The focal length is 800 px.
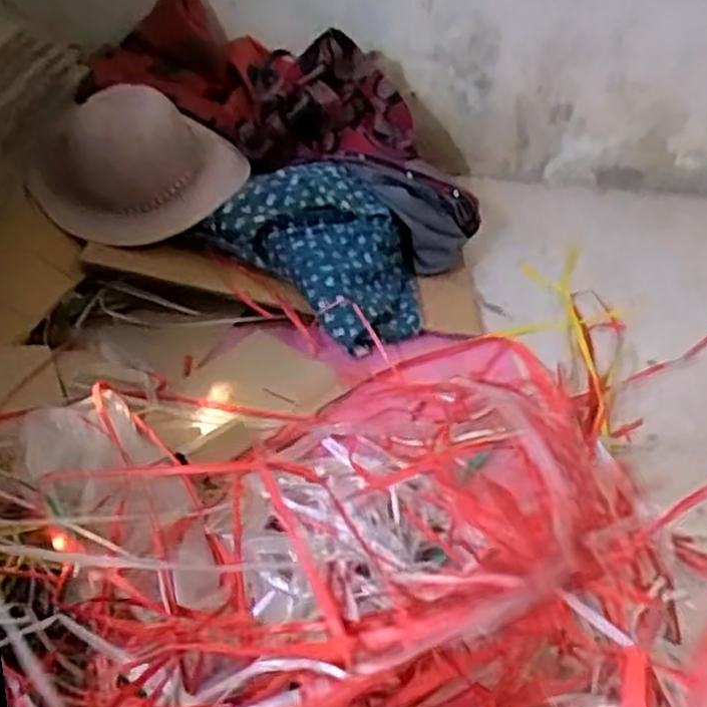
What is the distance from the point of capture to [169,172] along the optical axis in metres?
1.12

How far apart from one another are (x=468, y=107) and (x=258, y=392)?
0.76 metres

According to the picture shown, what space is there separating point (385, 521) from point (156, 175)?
608mm

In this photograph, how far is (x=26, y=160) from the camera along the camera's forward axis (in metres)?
1.01

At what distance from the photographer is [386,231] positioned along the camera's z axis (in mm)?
1163

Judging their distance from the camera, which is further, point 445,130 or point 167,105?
point 445,130

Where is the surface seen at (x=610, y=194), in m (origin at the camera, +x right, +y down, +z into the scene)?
(0.484, -0.300, 1.513)

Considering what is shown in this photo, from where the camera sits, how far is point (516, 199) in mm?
1489

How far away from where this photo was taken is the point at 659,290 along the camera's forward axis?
1.25 metres

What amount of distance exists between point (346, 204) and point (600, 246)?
0.47 meters

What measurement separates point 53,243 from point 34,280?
0.07 meters

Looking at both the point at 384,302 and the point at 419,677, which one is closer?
the point at 419,677

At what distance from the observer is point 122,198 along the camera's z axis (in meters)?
1.11

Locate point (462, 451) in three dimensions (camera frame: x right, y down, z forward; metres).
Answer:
(0.127, 0.114, 0.935)

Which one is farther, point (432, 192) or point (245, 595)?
point (432, 192)

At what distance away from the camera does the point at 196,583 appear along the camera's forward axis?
0.69m

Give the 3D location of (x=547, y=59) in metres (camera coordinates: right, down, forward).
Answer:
(0.345, -0.523, 1.428)

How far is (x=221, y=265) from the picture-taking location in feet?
3.55

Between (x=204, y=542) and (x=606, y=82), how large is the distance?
1.17m

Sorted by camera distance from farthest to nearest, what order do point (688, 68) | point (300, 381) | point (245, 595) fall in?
point (688, 68) > point (300, 381) > point (245, 595)

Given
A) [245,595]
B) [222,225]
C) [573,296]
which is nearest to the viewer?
[245,595]

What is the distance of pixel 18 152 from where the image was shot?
3.276 ft

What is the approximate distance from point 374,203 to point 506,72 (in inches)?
17.70
